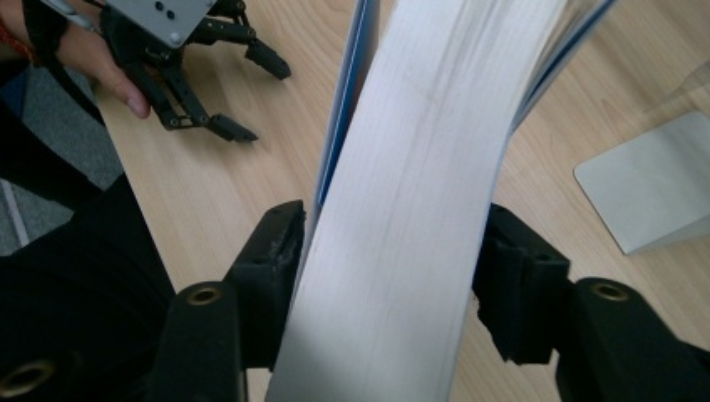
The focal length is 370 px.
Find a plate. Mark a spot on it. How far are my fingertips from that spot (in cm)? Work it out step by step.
Where the fingertips would meet: pixel (383, 222), depth ~ 11.2 cm
Plate: pixel (653, 193), depth ~ 30.9 cm
Ahead = object depth - fingertip depth = 30.9 - 11.2 = 19.7 cm
Right of the fingertips ~ 24.8 cm
Down from the fingertips ~ -1.3 cm
Distance = sqrt(ahead**2 + right**2 + down**2) = sqrt(19.7**2 + 24.8**2 + (-1.3)**2) = 31.7 cm
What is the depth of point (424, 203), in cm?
7.8
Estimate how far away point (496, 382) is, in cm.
28.2
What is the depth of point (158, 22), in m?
0.220
